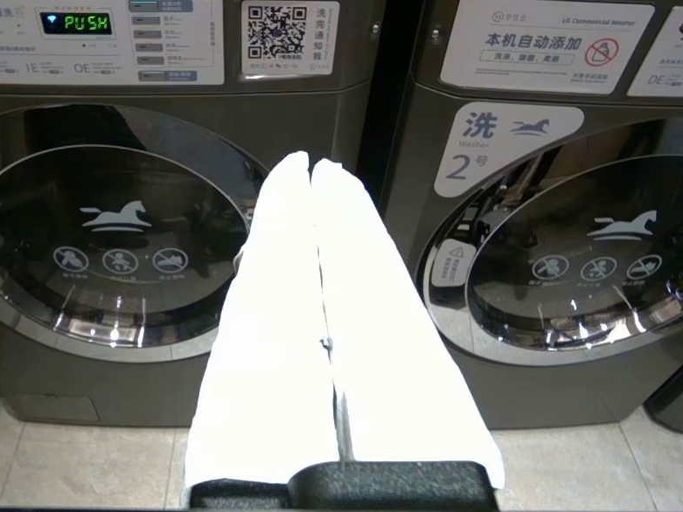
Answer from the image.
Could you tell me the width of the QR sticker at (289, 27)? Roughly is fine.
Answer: 10 cm
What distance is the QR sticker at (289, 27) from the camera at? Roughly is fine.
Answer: 60 cm
